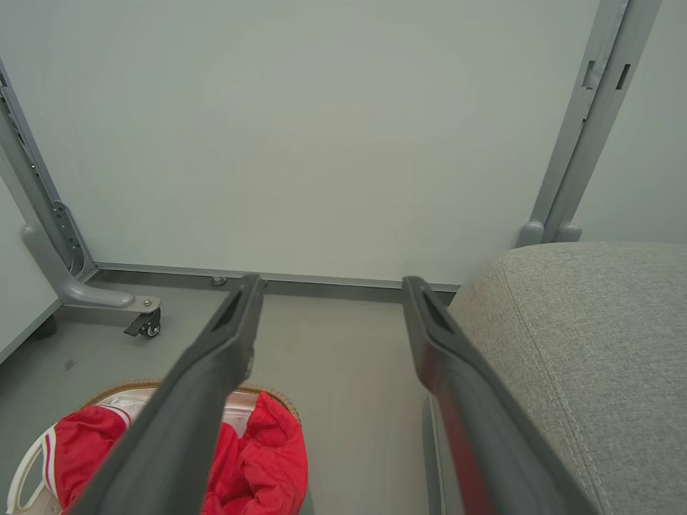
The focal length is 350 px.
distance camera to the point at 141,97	58 cm
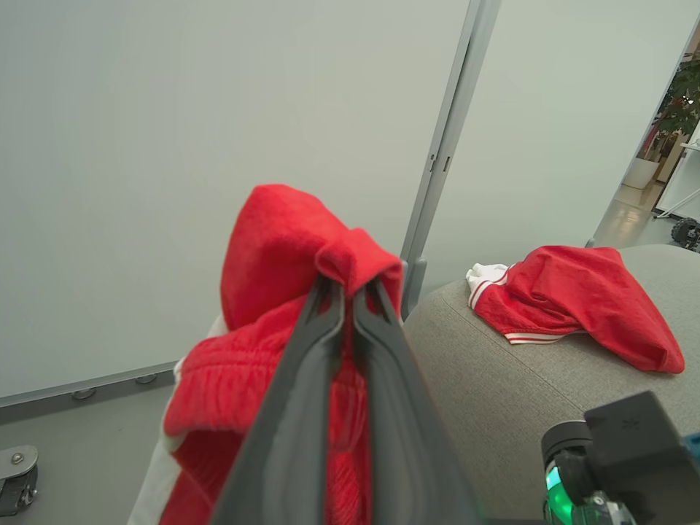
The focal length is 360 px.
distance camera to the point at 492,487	47 cm
